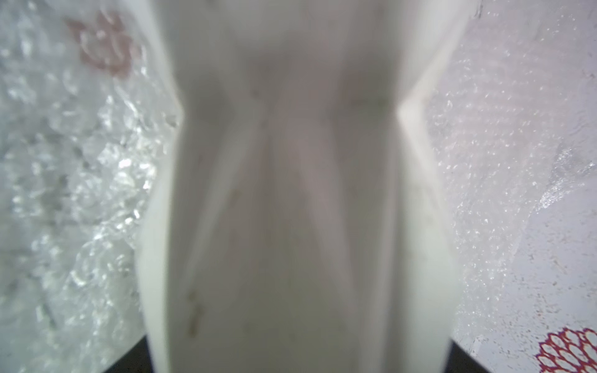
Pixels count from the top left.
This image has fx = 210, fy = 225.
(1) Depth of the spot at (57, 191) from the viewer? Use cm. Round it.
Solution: 7 centimeters.
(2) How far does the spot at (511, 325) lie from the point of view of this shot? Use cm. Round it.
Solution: 43 centimeters.
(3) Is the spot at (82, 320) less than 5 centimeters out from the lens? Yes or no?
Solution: No.
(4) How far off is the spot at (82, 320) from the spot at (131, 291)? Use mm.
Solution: 17 millimeters.
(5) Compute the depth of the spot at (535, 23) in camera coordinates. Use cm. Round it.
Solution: 25 centimeters.
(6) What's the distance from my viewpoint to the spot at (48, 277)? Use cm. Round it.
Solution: 7 centimeters.
